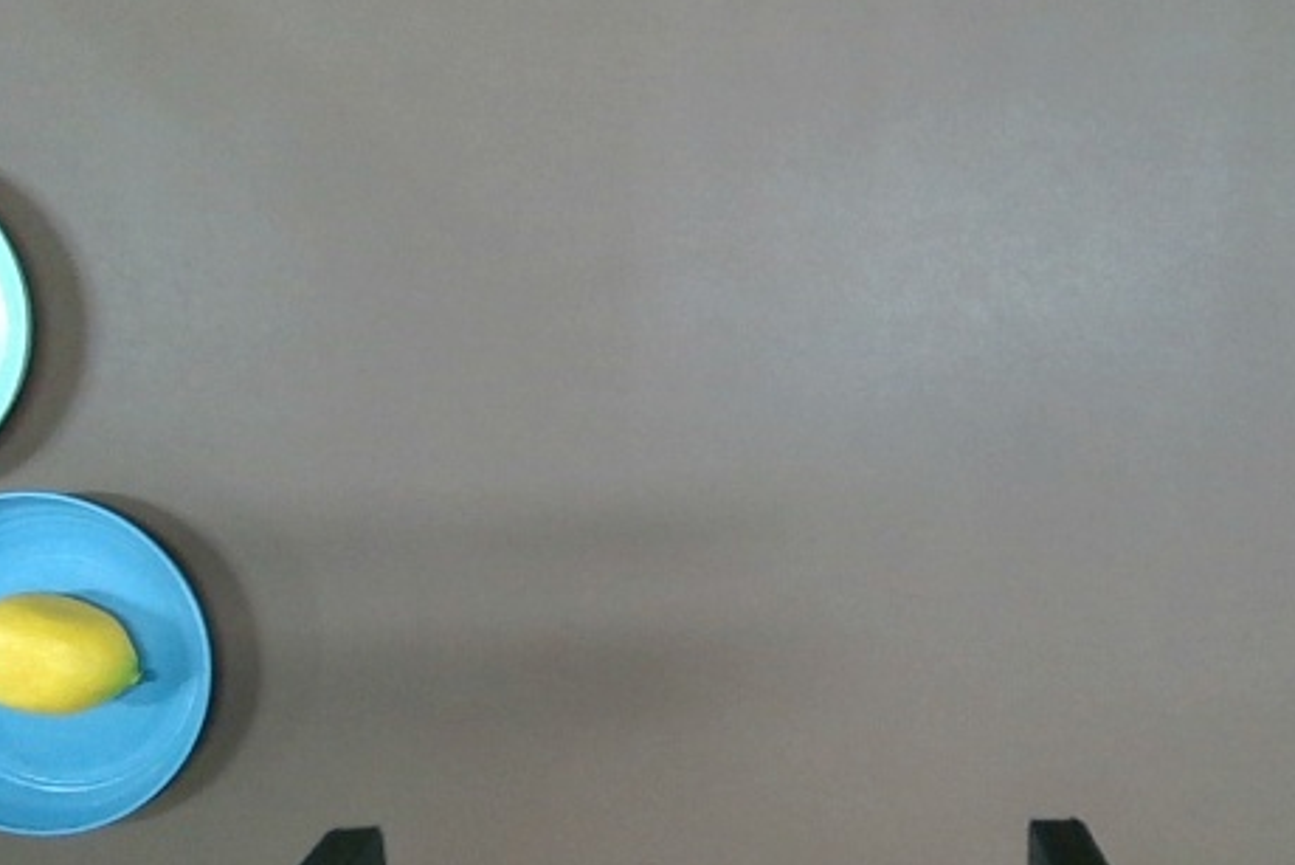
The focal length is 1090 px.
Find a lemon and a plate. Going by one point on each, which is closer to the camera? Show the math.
Lemon: pixel (49, 655), depth: about 57.6 cm
Plate: pixel (46, 781), depth: about 63.6 cm
Compare the depths: 57.6 < 63.6
Closer to the camera: lemon
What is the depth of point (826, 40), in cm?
60.6
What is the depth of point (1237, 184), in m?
0.608
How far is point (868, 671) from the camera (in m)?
0.629
